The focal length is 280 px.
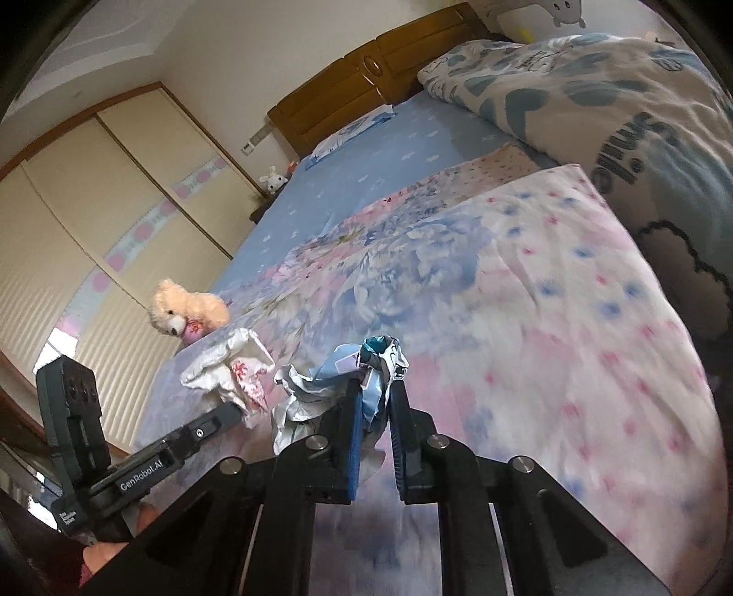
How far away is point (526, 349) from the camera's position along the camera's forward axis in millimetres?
128

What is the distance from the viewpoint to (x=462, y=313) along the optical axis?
0.549 ft

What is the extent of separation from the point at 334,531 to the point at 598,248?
22.6cm

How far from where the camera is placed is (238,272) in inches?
35.29

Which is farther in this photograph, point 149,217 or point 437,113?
point 149,217

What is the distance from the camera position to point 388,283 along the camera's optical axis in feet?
0.755

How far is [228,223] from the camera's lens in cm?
195.6

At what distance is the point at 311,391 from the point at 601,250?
0.184 meters

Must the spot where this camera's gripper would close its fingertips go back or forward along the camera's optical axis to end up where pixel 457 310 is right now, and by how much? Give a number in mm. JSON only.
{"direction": "forward", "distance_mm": 42}

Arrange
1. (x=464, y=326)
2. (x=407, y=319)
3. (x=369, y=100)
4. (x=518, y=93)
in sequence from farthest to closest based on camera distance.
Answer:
(x=369, y=100) > (x=518, y=93) > (x=407, y=319) > (x=464, y=326)

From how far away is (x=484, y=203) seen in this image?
224 millimetres

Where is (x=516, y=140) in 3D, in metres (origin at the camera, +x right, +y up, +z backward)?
(0.288, 0.348, -0.432)

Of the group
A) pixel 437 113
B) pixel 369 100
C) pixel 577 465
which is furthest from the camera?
pixel 369 100

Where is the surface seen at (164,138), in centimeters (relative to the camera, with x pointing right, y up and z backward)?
(-166.7, 141.0, -144.9)

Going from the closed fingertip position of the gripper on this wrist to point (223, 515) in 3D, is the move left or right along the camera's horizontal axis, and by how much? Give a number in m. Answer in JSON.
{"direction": "left", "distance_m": 0.035}

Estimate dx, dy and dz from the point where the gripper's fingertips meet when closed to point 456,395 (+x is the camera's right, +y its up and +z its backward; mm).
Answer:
(42, -5, -7)

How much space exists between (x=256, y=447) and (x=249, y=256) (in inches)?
35.53

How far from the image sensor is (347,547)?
0.110 m

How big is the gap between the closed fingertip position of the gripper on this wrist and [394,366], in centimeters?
2.1

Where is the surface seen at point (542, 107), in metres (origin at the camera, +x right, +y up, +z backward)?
(0.263, 0.321, -0.288)

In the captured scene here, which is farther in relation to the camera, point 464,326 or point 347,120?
point 347,120

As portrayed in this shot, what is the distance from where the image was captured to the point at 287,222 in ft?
3.218

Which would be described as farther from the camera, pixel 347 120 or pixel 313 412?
pixel 347 120

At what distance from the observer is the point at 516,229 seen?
18.2 centimetres

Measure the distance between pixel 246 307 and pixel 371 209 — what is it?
34.1cm

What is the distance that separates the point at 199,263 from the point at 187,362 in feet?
5.053

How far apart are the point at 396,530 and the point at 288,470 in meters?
0.083
